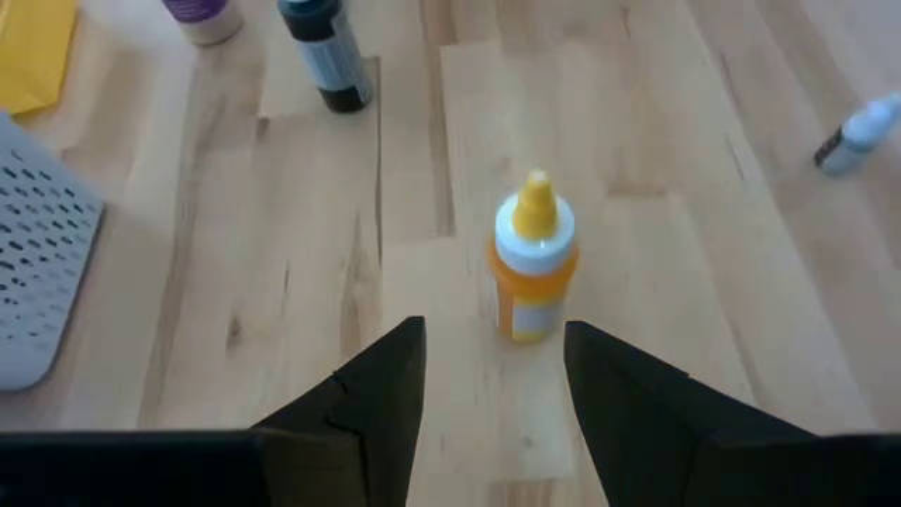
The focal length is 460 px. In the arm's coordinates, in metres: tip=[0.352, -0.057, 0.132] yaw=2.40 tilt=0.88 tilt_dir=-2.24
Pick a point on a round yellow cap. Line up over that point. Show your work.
Round yellow cap: at (537, 206)
Where the gripper would land: (501, 427)
Error right in the image: about 0.014 m
Error up in the image: about 0.045 m
Image right, in the arm's axes = (cos(yaw), sin(yaw)) = (cos(2.40), sin(2.40)) = (-0.737, 0.675)
Image up, in the arm's axes = (-sin(yaw), cos(yaw)) = (-0.675, -0.737)
Move = error right * image right + error up * image up = 0.014 * (-0.737, 0.675) + 0.045 * (-0.675, -0.737) = (-0.041, -0.024) m
Target = tip + move = (0.352, -0.057) + (-0.041, -0.024) = (0.311, -0.081) m
Distance to move = sqrt((-0.041)^2 + (-0.024)^2) = 0.048 m
Lined up to begin with (within 0.02 m)? 0.048 >= 0.02, so no
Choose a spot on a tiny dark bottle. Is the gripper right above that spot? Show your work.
Tiny dark bottle: at (317, 23)
Where the gripper would land: (501, 427)
Error right in the image: about -0.089 m
Error up in the image: about 0.198 m
Image right, in the arm's axes = (cos(yaw), sin(yaw)) = (cos(2.40), sin(2.40)) = (-0.737, 0.675)
Image up, in the arm's axes = (-sin(yaw), cos(yaw)) = (-0.675, -0.737)
Move = error right * image right + error up * image up = -0.089 * (-0.737, 0.675) + 0.198 * (-0.675, -0.737) = (-0.068, -0.206) m
Target = tip + move = (0.352, -0.057) + (-0.068, -0.206) = (0.284, -0.263) m
Distance to move = sqrt((-0.068)^2 + (-0.206)^2) = 0.217 m
Lined up (within 0.02 m)? 0.217 >= 0.02, so no
